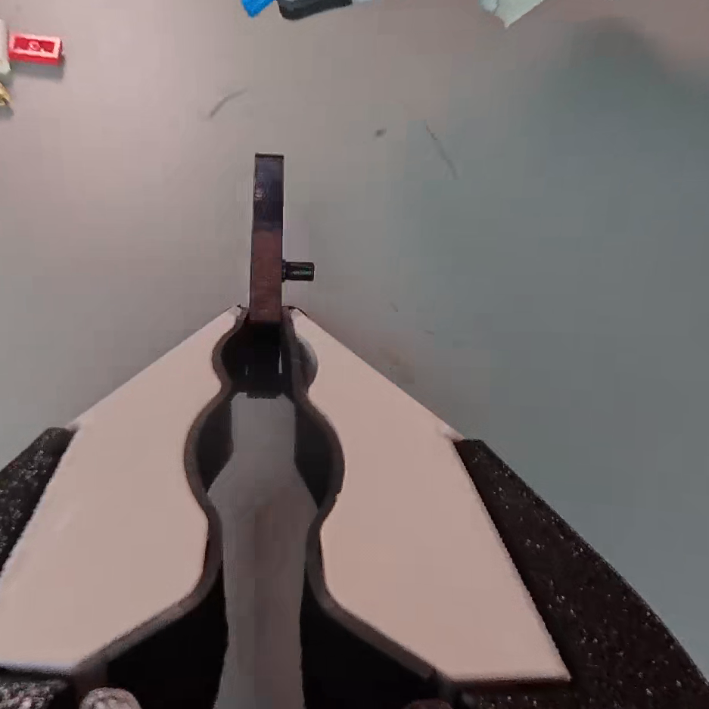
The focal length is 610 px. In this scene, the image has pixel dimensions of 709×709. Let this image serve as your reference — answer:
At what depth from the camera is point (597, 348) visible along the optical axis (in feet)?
0.681

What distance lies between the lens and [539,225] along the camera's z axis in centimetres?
21.9

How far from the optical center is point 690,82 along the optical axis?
255 mm

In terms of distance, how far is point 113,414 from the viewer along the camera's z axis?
0.095 metres

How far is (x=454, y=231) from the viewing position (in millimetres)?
211

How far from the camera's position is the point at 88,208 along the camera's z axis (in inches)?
7.20

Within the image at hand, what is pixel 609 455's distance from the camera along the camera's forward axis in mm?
195

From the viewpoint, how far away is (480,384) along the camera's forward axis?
194 mm

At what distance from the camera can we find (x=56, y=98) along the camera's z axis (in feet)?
0.632
